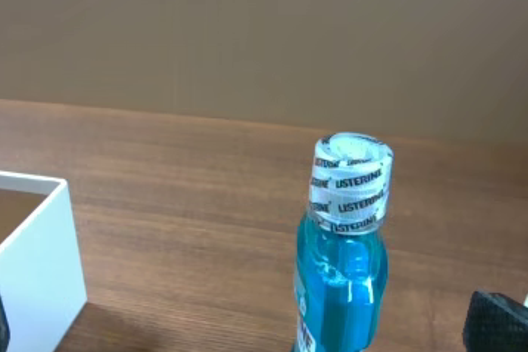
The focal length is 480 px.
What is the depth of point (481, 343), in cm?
9.0
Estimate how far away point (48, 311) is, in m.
0.292
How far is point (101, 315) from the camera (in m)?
0.334
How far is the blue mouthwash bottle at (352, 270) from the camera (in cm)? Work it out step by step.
True size ≈ 3.7 cm
Edges: (294, 266), (387, 273)
Size in the image = √((387 − 294)² + (273 − 266)²) = 93 px
Depth = focal length × true size ÷ size in the image = 480 × 3.7 ÷ 93 = 19.1 cm
